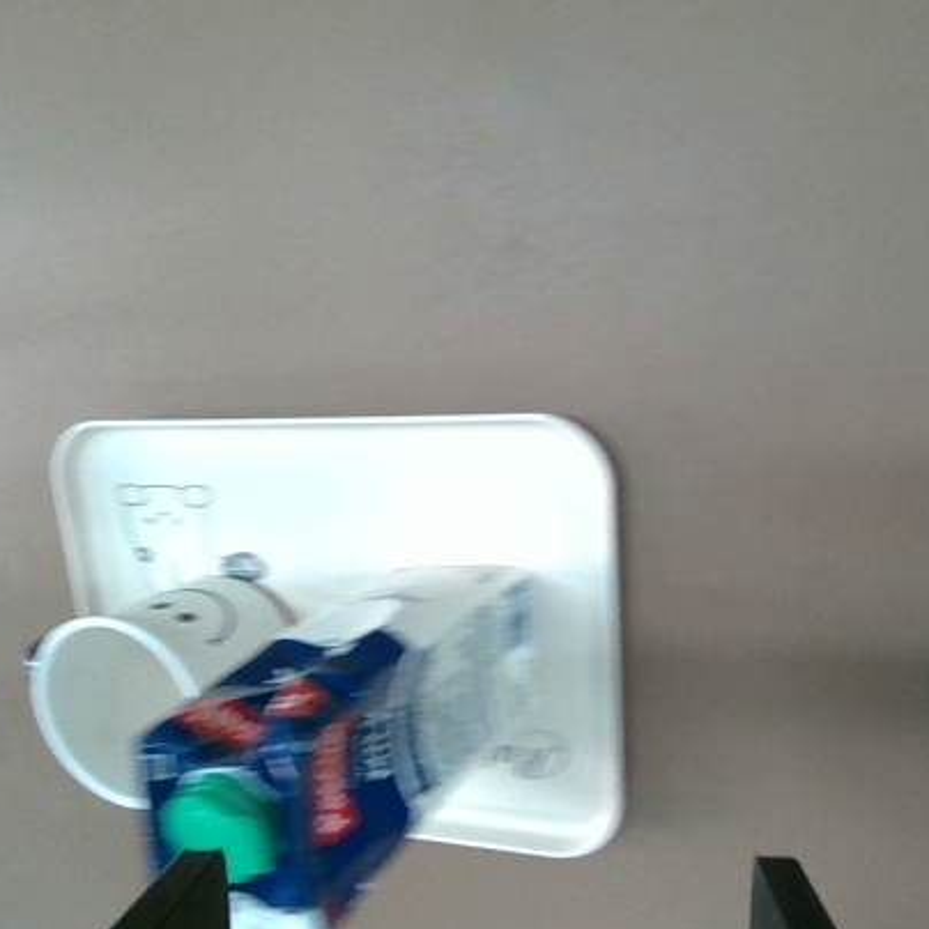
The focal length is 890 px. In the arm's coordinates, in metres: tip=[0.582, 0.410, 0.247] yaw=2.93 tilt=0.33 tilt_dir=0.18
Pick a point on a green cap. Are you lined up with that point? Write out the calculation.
Green cap: at (212, 815)
Where the gripper would land: (700, 558)
Error right in the image ≈ -0.106 m
Error up in the image ≈ -0.033 m
Image right, in the arm's axes = (cos(yaw), sin(yaw)) = (cos(2.93), sin(2.93)) = (-0.978, 0.210)
Image up, in the arm's axes = (-sin(yaw), cos(yaw)) = (-0.210, -0.978)
Move = error right × image right + error up × image up = -0.106 × (-0.978, 0.210) + (-0.033) × (-0.210, -0.978) = (0.111, 0.010) m
Goal = tip + move = (0.582, 0.410) + (0.111, 0.010) = (0.693, 0.420) m
Length of the move = √(0.111² + 0.010²) = 0.111 m
Lined up (within 0.02 m)? 0.111 ≥ 0.02, so no
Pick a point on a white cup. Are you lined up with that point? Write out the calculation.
White cup: at (109, 677)
Where the gripper would land: (700, 558)
Error right in the image ≈ -0.291 m
Error up in the image ≈ -0.069 m
Image right, in the arm's axes = (cos(yaw), sin(yaw)) = (cos(2.93), sin(2.93)) = (-0.978, 0.210)
Image up, in the arm's axes = (-sin(yaw), cos(yaw)) = (-0.210, -0.978)
Move = error right × image right + error up × image up = -0.291 × (-0.978, 0.210) + (-0.069) × (-0.210, -0.978) = (0.299, 0.006) m
Goal = tip + move = (0.582, 0.410) + (0.299, 0.006) = (0.881, 0.416) m
Length of the move = √(0.299² + 0.006²) = 0.299 m
Lined up (within 0.02 m)? 0.299 ≥ 0.02, so no
